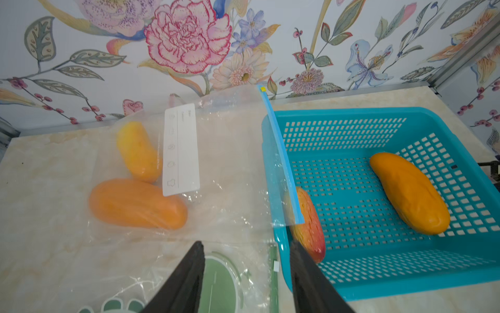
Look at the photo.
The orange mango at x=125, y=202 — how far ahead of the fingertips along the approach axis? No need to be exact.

136mm

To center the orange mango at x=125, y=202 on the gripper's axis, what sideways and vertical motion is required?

left by 179mm, then down by 90mm

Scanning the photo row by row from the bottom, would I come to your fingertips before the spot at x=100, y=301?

no

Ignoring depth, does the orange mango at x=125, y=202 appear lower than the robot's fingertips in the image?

no

